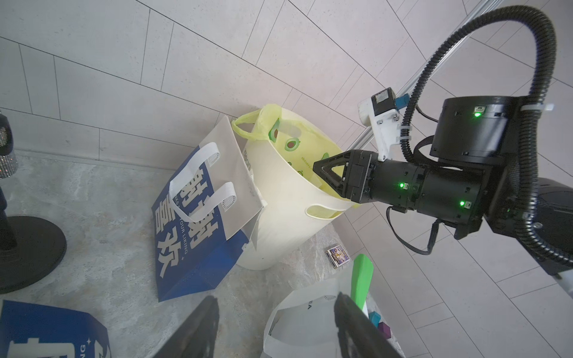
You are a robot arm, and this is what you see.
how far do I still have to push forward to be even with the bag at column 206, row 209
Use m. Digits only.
0.202
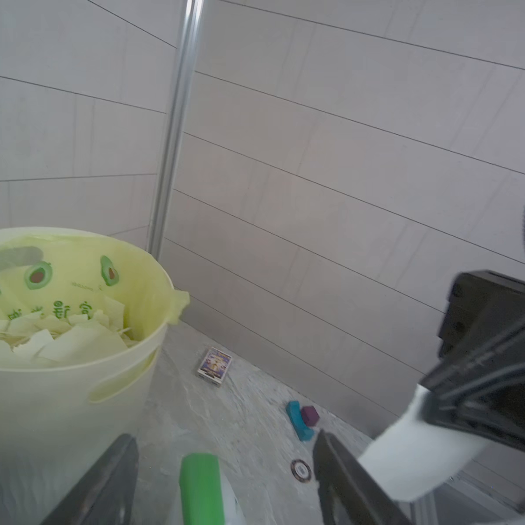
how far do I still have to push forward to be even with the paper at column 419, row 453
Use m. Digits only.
0.038
